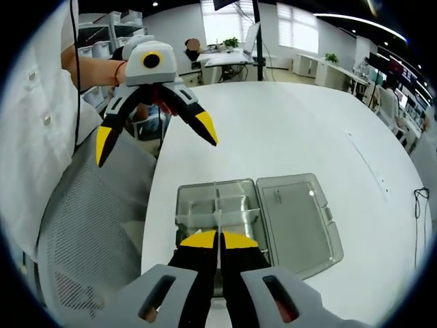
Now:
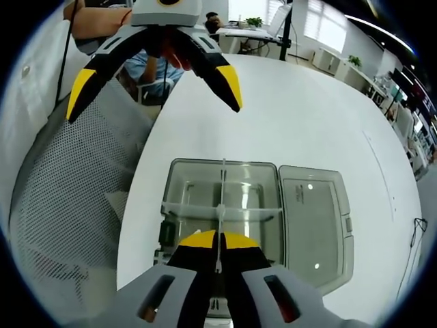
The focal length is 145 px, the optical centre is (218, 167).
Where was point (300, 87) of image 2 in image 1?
[276, 104]
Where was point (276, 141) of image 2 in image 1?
[257, 159]
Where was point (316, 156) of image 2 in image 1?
[294, 164]
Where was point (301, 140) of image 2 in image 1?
[279, 154]
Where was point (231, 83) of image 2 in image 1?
[207, 126]
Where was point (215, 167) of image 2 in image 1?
[210, 188]
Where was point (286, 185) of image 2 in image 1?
[265, 193]
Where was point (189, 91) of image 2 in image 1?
[180, 130]
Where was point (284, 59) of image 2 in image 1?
[262, 77]
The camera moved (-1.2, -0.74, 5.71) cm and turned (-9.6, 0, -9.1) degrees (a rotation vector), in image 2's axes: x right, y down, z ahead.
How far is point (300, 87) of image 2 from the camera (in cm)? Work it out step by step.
Match in image 1: (276, 104)
Lens distortion: too large to triangulate
Depth ≈ 35.1 cm
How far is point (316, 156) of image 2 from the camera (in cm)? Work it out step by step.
Match in image 1: (294, 164)
Lens distortion: too large to triangulate
Depth ≈ 21.3 cm
